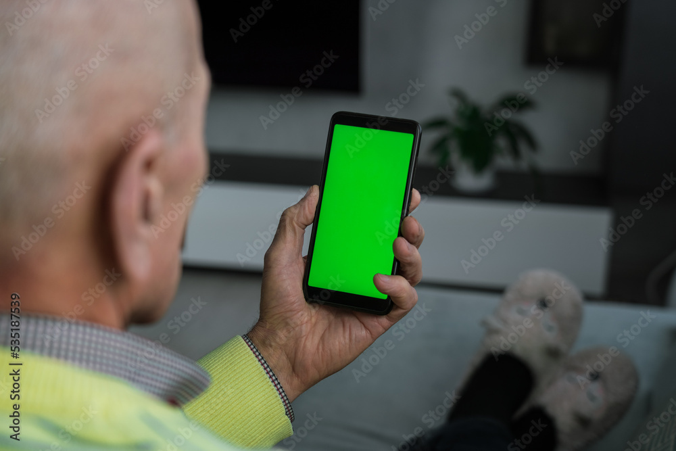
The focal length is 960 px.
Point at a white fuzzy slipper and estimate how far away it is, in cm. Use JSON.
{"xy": [534, 323], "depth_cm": 109.9}
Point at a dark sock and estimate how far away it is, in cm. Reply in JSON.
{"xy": [495, 389], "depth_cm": 101.8}
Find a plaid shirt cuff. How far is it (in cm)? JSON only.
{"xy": [271, 377], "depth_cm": 73.8}
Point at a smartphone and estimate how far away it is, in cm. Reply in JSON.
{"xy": [359, 209], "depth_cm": 76.7}
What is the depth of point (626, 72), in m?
1.449
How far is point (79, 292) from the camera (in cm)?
52.8
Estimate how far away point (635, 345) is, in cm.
104.0
